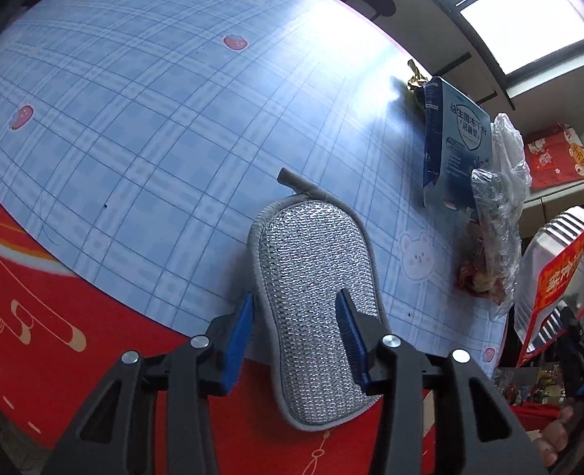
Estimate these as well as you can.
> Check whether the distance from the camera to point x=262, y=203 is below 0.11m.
no
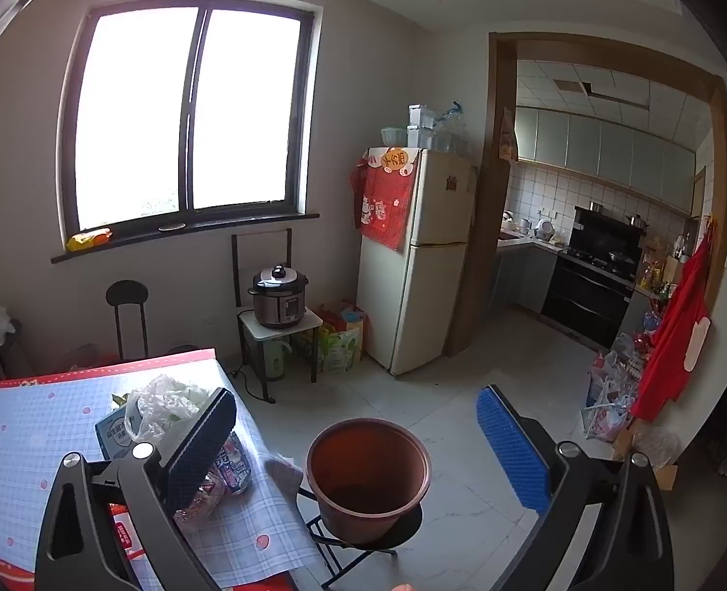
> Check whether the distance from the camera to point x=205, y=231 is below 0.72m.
no
